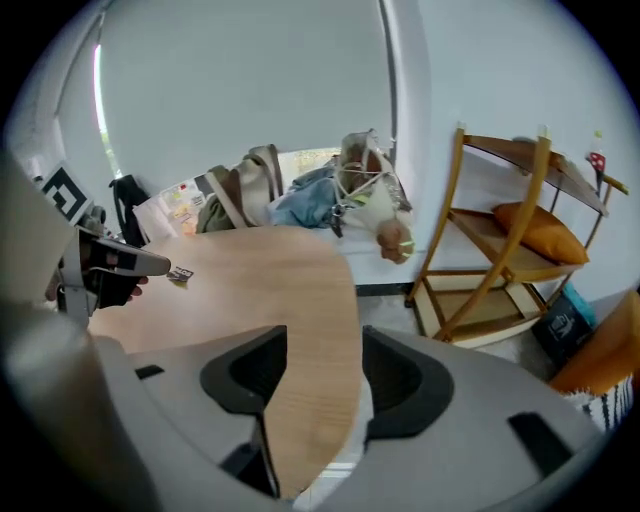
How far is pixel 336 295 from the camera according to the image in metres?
0.250

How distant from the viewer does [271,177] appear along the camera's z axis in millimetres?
504

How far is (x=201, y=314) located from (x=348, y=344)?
26.7cm

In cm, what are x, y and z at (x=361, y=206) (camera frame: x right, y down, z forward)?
(9.1, -12.1, 34.9)

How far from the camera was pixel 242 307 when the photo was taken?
240 mm

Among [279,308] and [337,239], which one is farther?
[337,239]

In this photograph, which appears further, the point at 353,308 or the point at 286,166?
the point at 286,166

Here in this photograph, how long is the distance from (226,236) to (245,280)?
0.219 metres

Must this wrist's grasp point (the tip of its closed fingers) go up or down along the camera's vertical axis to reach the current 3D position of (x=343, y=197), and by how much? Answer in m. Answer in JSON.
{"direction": "up", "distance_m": 0.209}

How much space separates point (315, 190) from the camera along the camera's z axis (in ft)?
1.519

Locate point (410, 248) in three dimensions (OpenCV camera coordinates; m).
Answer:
(0.229, -0.021, 0.368)

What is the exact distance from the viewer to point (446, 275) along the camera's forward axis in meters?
0.602

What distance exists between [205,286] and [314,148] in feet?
1.828

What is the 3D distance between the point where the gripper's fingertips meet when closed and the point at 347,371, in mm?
116

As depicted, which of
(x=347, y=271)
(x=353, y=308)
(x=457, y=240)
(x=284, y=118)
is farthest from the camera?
(x=457, y=240)

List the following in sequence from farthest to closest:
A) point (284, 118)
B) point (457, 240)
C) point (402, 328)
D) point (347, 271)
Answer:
point (402, 328) > point (457, 240) > point (284, 118) > point (347, 271)

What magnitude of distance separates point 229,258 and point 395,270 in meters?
0.626

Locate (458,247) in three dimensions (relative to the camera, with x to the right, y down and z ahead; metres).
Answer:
(0.578, -0.039, 0.524)

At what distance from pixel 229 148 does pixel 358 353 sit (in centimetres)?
77.5

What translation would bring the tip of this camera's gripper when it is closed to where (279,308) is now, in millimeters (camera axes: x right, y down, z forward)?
(-66, 33, 130)

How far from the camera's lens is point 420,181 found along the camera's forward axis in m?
0.376

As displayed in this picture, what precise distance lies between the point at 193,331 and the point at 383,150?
29.54 inches

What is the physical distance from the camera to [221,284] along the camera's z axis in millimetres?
279

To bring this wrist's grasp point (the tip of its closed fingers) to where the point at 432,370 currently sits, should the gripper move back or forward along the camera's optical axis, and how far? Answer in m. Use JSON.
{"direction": "back", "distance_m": 0.066}

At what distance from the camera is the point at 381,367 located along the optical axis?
0.221ft

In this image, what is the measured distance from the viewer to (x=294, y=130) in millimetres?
447

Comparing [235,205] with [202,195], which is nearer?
[235,205]
